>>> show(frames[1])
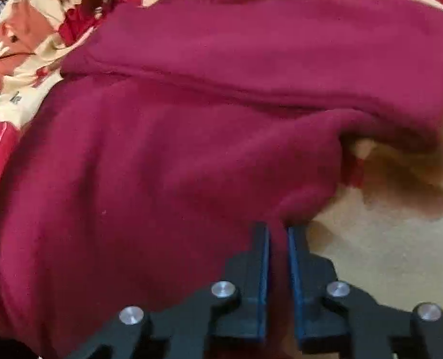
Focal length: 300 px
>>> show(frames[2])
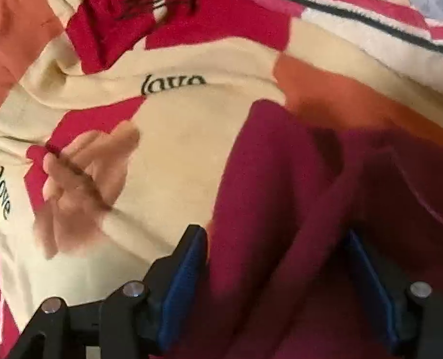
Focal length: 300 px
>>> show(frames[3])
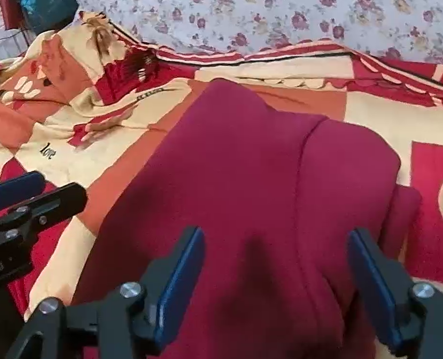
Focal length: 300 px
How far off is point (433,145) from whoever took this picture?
Roughly 24.7cm.
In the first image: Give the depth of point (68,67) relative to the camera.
Roughly 30.9cm.
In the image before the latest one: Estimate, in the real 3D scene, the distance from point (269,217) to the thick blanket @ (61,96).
Roughly 23.2cm.
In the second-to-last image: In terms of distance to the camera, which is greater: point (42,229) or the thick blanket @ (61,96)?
The thick blanket @ (61,96).
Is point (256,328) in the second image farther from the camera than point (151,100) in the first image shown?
No.
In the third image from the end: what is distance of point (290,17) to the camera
Roughly 20.7cm.
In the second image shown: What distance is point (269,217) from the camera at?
Roughly 11.1cm.
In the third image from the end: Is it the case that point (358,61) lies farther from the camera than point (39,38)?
No.
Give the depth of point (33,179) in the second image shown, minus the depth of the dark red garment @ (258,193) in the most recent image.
3.8cm.
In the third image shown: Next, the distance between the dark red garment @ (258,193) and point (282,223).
Roughly 2.8cm.
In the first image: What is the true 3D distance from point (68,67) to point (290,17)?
Roughly 26.5cm.
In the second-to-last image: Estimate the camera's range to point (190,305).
Roughly 9.5cm.
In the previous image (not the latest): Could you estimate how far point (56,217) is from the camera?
Roughly 19.1cm.
